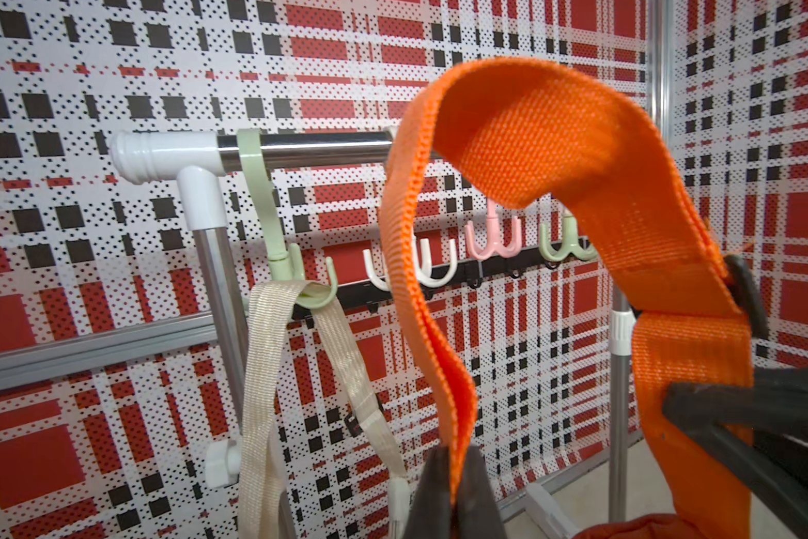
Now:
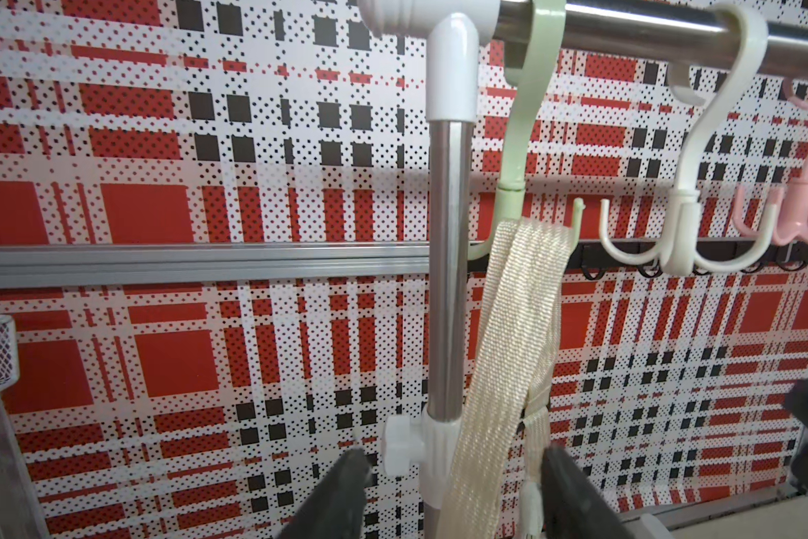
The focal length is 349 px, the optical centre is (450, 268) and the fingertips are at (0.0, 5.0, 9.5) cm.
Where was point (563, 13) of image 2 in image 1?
[260, 154]
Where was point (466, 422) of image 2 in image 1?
[245, 427]
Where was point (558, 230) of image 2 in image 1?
[292, 285]
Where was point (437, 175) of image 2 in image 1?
[205, 264]
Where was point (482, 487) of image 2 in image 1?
[260, 469]
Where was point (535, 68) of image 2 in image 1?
[254, 186]
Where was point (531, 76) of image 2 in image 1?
[253, 190]
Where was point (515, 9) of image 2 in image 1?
[232, 154]
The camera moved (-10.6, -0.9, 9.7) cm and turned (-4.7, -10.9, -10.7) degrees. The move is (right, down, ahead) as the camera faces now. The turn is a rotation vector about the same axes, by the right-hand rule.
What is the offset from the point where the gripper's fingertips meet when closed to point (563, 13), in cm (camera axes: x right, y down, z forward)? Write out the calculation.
In image 1: (260, 154)
Lens distortion: small
Without the rotation = (260, 154) rotated by (4.7, 10.9, 10.7) degrees = (359, 105)
Parallax in x = 359 - 563 = -204 px
Pixels from centre = 359 - 450 = -91 px
Depth = (focal length * move right - pixels from centre * move ahead) / parallax = (349 * (-10.6) - (-91) * 9.7) / (-204) = (-3699.4 - (-882.7)) / (-204) = -2816.7 / (-204) = 13.8 cm
Right of the camera ≈ 4.5 cm
Down from the camera ≈ -9.5 cm
From the fingertips = (right, down, depth) - fingertips = (4.5, -9.5, 13.8) - (0.0, 5.0, 9.5) = (4.5, -14.5, 4.3) cm
Between the fingers? no
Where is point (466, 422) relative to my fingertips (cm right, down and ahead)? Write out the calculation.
In image 1: (245, 427)
Lens distortion: small
Without the rotation = (245, 427) rotated by (4.7, 10.9, 10.7) degrees = (310, 351)
Parallax in x = 310 - 466 = -156 px
Pixels from centre = 310 - 450 = -140 px
Depth = (focal length * move right - pixels from centre * move ahead) / parallax = (349 * (-10.6) - (-140) * 9.7) / (-156) = (-3699.4 - (-1358)) / (-156) = -2341.4 / (-156) = 15.0 cm
Right of the camera ≈ 0.7 cm
Down from the camera ≈ 6.2 cm
From the fingertips = (right, down, depth) - fingertips = (0.7, 6.2, 15.0) - (0.0, 5.0, 9.5) = (0.7, 1.2, 5.5) cm
Between the fingers? no
